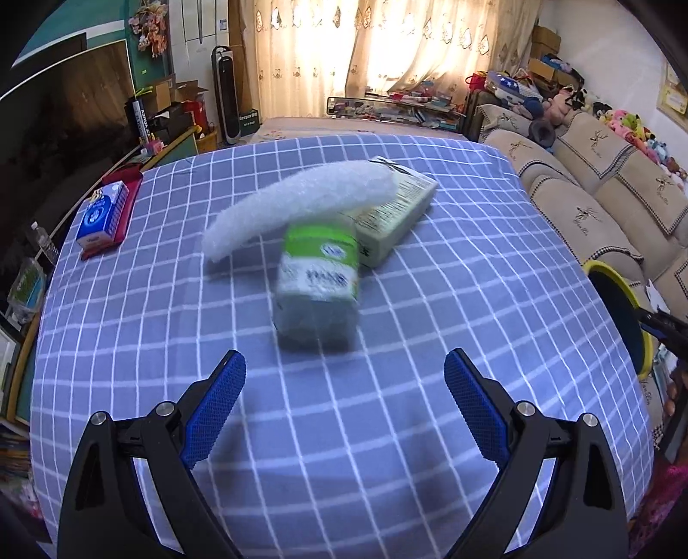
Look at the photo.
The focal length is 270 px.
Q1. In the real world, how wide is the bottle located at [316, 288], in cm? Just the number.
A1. 4.1

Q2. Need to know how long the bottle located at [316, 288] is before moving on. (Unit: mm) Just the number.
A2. 77

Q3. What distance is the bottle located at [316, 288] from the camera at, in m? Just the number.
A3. 0.126

